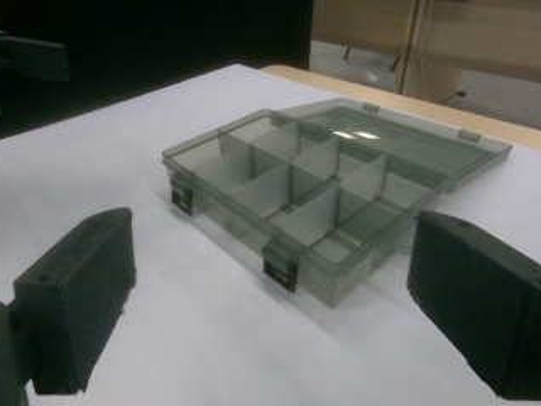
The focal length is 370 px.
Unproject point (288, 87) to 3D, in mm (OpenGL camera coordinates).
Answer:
(26, 177, -567)

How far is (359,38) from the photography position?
1.86 meters

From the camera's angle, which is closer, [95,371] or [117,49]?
[95,371]

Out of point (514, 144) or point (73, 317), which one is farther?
point (514, 144)

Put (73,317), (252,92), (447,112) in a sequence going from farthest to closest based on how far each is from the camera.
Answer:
(252,92), (447,112), (73,317)

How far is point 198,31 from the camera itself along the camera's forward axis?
3.504ft

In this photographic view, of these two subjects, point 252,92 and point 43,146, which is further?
point 252,92

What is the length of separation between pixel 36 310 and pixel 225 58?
122.7cm

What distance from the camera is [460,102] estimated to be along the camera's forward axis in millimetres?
2111

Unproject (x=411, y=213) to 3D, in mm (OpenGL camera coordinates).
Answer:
(92, -7, -251)

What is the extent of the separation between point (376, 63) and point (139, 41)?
2.23 metres

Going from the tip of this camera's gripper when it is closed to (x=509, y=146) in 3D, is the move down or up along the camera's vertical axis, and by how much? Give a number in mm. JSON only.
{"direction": "up", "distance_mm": 61}

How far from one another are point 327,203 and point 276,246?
57 millimetres

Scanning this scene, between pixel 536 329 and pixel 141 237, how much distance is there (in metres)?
0.27

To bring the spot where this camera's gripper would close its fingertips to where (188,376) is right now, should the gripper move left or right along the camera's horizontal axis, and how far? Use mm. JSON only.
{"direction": "left", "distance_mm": 44}

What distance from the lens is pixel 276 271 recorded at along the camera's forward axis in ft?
0.81

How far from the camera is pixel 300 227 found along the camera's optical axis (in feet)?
0.84

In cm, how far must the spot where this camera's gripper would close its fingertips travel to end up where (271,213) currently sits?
19.6

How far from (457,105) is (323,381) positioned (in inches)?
87.12

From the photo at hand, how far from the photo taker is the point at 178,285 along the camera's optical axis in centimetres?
25.3

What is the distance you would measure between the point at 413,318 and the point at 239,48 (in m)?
1.15

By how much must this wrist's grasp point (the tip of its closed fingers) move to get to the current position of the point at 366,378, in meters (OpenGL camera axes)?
(0.052, -0.087, -0.089)

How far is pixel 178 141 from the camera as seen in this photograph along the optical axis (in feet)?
1.42

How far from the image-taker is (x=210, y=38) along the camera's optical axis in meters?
1.11

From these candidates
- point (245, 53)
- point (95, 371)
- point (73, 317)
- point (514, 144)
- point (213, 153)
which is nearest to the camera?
point (73, 317)

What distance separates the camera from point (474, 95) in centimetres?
219.3

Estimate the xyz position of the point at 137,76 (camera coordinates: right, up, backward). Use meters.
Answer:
(-0.367, 0.348, -0.985)
